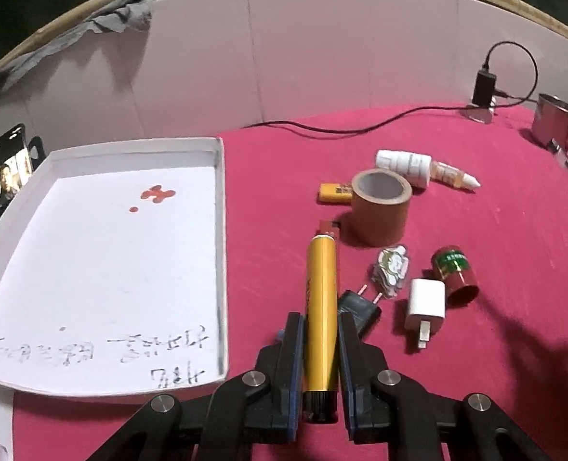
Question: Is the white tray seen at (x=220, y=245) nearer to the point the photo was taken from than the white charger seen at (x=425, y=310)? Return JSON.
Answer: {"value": false}

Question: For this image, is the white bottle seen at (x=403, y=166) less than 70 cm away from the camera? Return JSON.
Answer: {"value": true}

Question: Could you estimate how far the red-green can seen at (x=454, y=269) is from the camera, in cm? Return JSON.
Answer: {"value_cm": 18.8}

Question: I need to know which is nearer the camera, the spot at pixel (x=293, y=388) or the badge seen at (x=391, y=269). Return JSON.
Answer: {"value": "spot at pixel (x=293, y=388)"}

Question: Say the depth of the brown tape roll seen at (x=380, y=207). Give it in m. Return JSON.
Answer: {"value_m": 0.221}

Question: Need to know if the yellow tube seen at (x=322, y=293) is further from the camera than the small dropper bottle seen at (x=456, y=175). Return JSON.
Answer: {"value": false}

